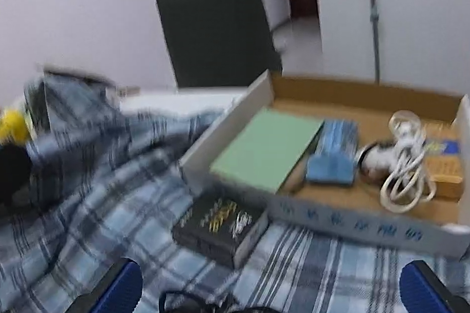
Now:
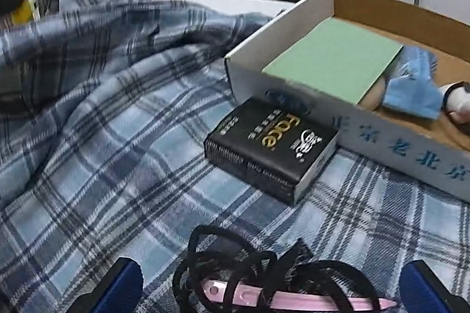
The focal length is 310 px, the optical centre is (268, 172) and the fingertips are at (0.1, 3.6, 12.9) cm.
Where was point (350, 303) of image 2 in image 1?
out of view
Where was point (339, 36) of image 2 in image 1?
[268, 127]
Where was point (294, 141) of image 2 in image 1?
[231, 223]
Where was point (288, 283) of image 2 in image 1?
out of view
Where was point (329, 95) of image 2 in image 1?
[252, 187]
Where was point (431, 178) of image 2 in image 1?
[346, 232]
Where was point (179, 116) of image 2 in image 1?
[154, 211]
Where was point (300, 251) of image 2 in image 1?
[230, 301]
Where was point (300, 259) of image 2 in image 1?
[231, 307]
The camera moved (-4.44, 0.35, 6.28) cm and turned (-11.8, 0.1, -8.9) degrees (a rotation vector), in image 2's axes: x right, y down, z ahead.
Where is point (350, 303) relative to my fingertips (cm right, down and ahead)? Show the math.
Match in image 1: out of view, so can't triangulate
Depth by eye ≈ 11.6 cm
Right of the camera ≈ 3.4 cm
Down from the camera ≈ 5.4 cm
From the fingertips = (right, down, depth) − fingertips = (3.4, 5.4, 11.6) − (0.1, 3.6, 12.9) = (3.3, 1.8, -1.3) cm
Is that point where the fingertips would close? maybe
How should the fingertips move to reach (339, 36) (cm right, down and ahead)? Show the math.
Match in image 1: (268, 127)
Lens distortion: too large to triangulate
Depth by eye ≈ 22.5 cm
Right of the camera ≈ 5.7 cm
Down from the camera ≈ -10.8 cm
From the fingertips = (right, down, depth) − fingertips = (5.7, -10.8, 22.5) − (0.1, 3.6, 12.9) = (5.6, -14.4, 9.6) cm
Is that point where the fingertips would close? no
